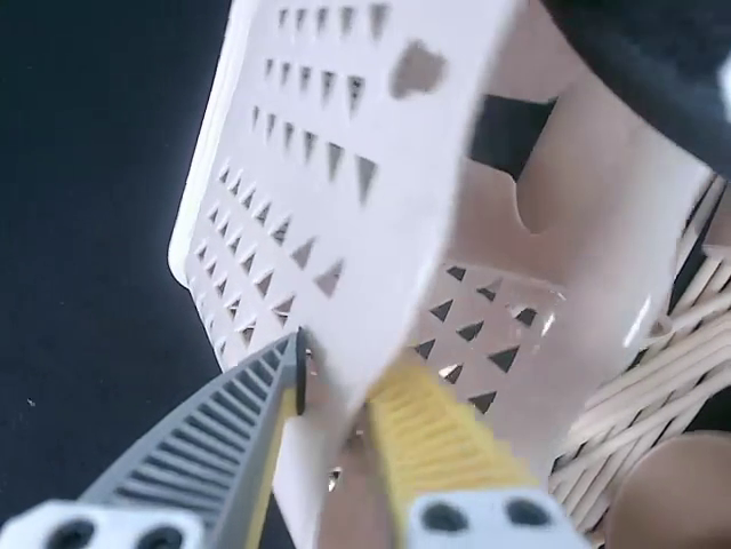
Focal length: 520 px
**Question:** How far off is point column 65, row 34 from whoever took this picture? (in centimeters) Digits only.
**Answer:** 27.3

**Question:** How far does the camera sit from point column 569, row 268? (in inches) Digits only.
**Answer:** 8.9

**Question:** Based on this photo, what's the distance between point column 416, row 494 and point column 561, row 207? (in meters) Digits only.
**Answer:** 0.189

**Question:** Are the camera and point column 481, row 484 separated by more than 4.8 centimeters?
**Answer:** yes

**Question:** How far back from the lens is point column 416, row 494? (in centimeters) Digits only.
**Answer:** 7.8

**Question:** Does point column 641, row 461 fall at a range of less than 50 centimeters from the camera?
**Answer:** yes

